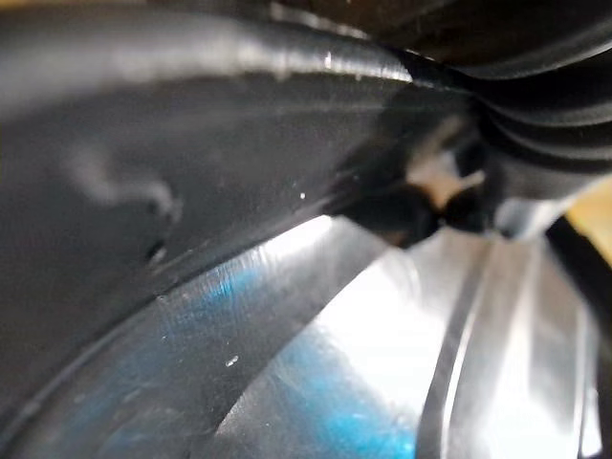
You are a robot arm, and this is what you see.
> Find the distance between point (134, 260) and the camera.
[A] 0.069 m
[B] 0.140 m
A
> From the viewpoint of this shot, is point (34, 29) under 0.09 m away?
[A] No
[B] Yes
B
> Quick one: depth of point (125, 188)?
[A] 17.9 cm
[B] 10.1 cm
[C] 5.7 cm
C
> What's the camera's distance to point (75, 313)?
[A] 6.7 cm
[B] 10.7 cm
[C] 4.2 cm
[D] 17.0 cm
A
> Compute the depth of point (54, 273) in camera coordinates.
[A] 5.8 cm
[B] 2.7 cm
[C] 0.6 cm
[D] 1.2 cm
A
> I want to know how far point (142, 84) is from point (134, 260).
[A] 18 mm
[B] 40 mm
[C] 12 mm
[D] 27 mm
B
